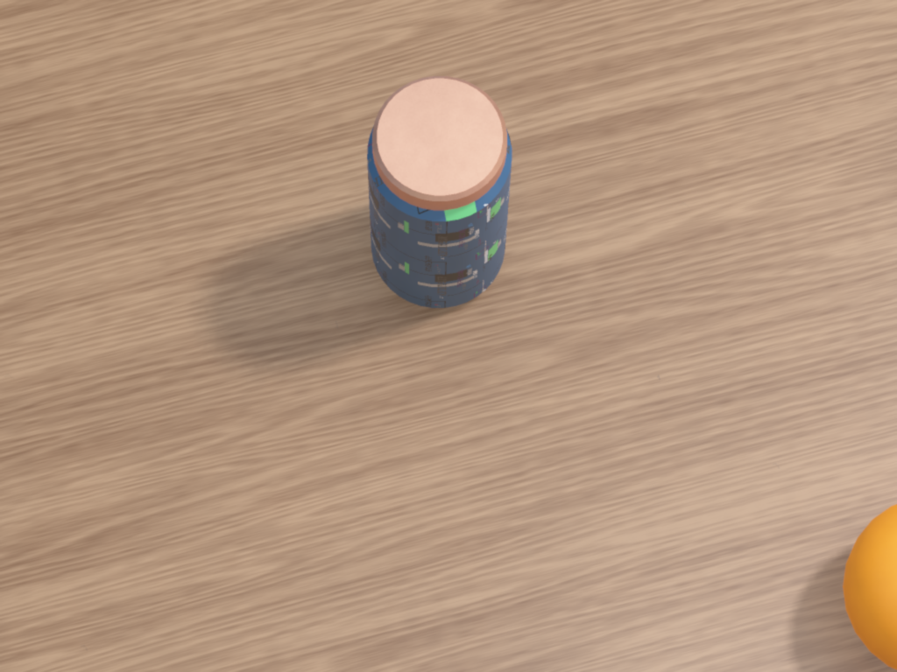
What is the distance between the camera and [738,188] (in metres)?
1.515

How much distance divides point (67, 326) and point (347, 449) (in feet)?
0.477

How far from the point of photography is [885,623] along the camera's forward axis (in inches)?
54.65

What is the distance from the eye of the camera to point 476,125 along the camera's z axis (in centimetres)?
136.9

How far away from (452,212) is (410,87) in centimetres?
5.7

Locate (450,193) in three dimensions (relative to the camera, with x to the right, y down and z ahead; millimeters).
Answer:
(1, -61, 1359)

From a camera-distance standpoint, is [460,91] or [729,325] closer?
[460,91]

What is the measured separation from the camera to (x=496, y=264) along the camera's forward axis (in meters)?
1.476

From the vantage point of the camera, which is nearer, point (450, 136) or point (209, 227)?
point (450, 136)

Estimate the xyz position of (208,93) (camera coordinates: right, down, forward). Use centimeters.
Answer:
(-11.6, -11.7, 152.8)

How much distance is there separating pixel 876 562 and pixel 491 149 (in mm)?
249

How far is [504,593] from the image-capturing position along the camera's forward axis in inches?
57.19

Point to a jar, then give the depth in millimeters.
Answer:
(439, 191), 1359 millimeters

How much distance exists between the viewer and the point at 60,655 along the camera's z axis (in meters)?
1.442

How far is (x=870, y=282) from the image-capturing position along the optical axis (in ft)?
4.924

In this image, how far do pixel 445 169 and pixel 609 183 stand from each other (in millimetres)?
172

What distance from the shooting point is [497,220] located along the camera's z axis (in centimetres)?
141.5
